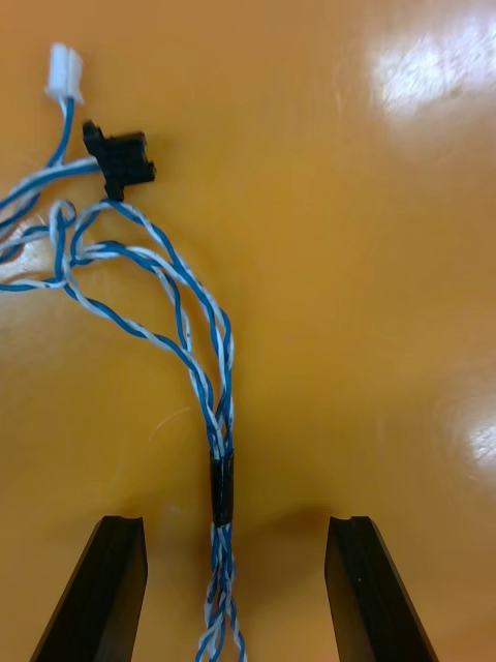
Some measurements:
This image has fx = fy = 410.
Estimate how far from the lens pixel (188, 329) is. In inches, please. Estimated at 3.6 in.
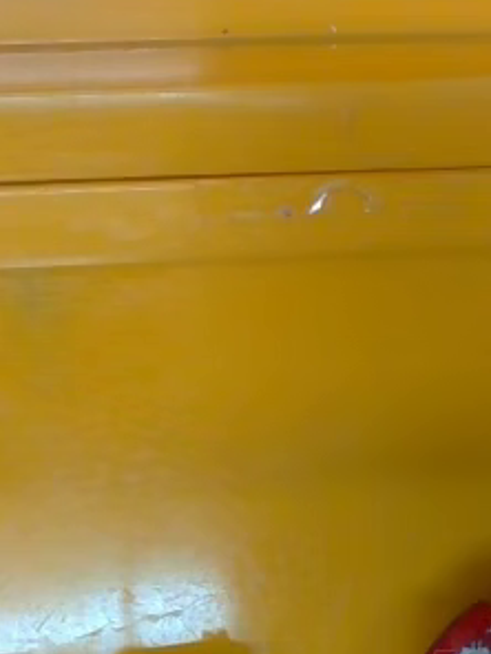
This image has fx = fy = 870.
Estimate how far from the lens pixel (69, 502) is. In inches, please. Estimated at 9.7 in.
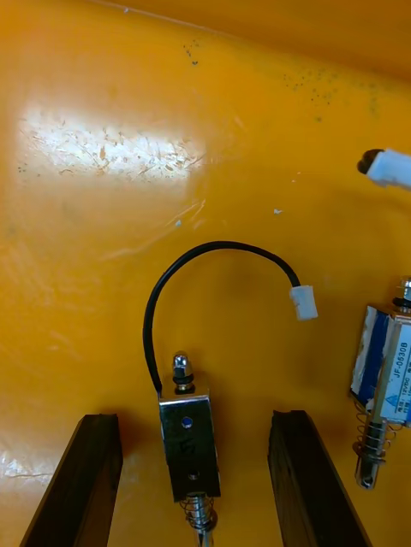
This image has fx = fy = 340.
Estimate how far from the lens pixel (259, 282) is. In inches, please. Estimated at 4.0 in.
